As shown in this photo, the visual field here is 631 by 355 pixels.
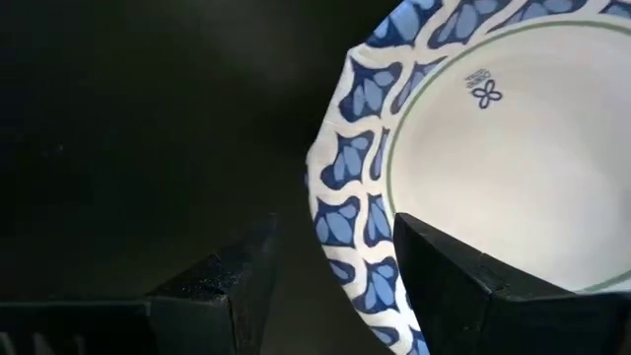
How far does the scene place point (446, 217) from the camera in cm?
15.4

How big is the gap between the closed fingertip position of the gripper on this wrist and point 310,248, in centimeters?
7.7

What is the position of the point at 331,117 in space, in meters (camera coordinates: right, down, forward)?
(0.005, -0.021, 0.114)

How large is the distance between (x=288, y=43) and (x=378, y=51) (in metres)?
0.059

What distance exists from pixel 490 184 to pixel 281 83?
0.364 ft

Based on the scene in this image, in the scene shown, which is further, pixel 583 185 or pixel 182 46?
pixel 182 46

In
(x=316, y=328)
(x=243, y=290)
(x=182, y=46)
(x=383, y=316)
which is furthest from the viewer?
(x=316, y=328)

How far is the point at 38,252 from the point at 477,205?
0.284 metres

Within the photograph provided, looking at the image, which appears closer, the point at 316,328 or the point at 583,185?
the point at 583,185

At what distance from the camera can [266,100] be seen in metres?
0.164

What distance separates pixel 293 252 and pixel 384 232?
0.216 feet

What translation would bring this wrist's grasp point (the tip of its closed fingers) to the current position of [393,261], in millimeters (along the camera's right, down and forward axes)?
(22, 18, 30)

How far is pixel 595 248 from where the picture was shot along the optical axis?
0.472ft

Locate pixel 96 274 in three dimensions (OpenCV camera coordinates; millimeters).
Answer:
(-151, 66, 218)

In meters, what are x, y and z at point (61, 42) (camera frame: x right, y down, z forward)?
(-0.143, -0.075, 0.178)

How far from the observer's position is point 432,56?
12.3 cm

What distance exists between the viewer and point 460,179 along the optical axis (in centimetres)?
15.0

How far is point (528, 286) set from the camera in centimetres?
6.1

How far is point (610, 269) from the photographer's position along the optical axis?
143 mm

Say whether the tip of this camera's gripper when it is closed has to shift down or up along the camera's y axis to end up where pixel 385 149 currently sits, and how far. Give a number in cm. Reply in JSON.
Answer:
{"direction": "up", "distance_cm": 3.0}

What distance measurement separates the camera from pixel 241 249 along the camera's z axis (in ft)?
0.256

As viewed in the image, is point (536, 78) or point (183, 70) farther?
point (183, 70)

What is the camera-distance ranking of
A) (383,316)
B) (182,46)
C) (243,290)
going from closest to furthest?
1. (243,290)
2. (383,316)
3. (182,46)

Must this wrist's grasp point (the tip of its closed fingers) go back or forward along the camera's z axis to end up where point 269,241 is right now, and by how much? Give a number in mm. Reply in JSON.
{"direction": "back", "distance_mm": 20}

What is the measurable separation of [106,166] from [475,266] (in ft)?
0.673

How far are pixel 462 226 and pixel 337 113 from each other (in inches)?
3.44

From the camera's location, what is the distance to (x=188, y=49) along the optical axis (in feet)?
0.542
